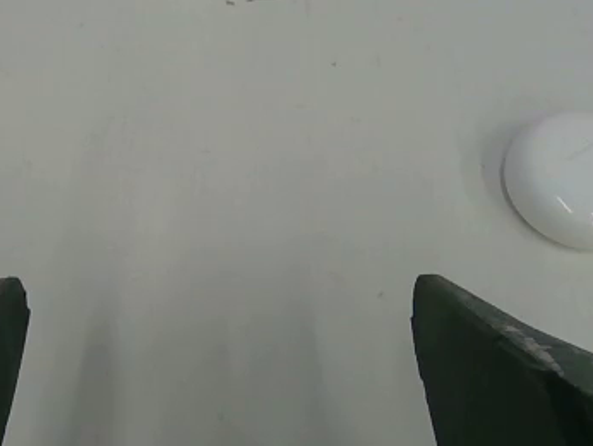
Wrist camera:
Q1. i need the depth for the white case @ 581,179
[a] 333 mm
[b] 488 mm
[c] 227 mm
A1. c

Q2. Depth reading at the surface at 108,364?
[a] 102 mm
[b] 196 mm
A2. b

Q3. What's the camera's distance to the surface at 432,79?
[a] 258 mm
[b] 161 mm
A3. a

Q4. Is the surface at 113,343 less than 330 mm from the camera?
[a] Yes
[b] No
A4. a

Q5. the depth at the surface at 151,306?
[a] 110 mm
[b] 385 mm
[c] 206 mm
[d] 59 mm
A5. c

